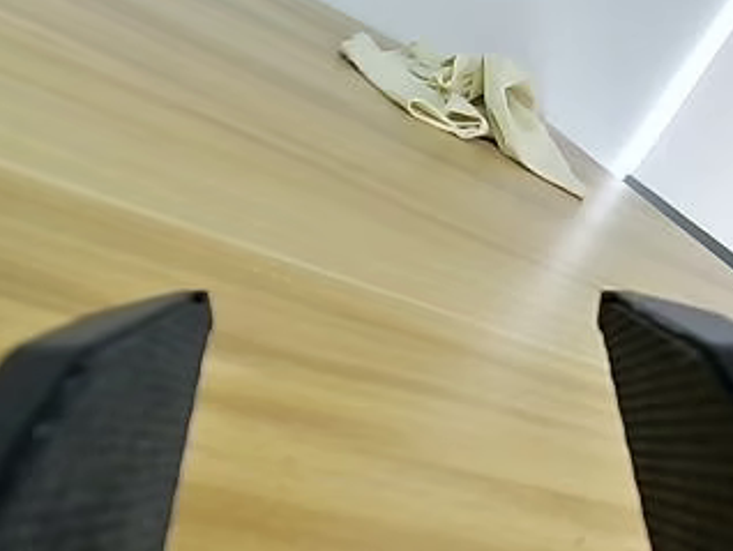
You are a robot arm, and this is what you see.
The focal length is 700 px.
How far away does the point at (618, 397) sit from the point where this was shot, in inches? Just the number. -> 3.8
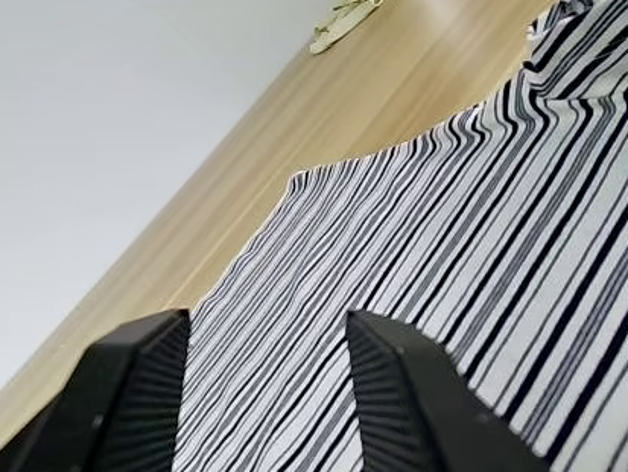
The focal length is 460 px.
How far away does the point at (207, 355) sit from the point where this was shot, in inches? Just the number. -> 12.8
